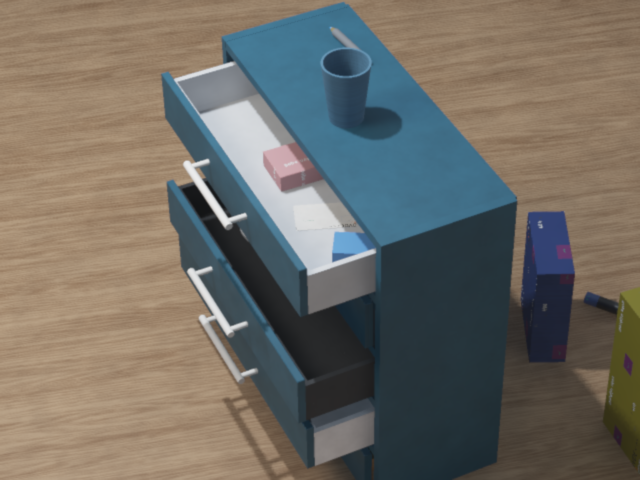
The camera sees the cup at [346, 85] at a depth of 8.1 ft.
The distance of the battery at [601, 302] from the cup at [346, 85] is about 2.5 ft.
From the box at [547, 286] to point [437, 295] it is 1.3 ft.
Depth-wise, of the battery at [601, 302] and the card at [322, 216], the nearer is the card.
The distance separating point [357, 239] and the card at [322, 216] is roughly 0.4 ft.
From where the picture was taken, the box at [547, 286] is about 9.2 ft away.
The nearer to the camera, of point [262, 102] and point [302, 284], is point [302, 284].
